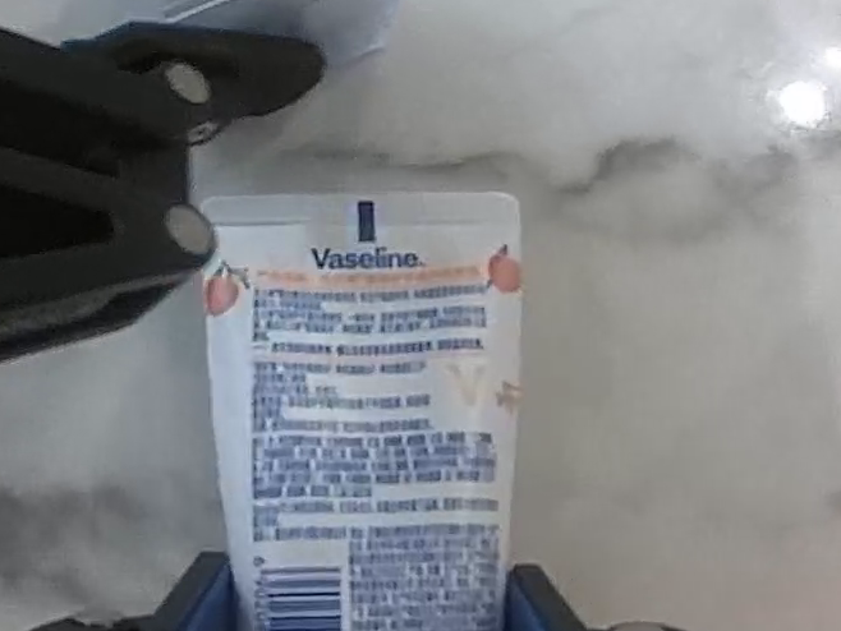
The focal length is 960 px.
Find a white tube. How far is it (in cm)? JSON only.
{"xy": [362, 319], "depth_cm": 13.1}
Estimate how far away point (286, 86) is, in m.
0.157
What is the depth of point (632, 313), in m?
0.191
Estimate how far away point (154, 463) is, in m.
0.182
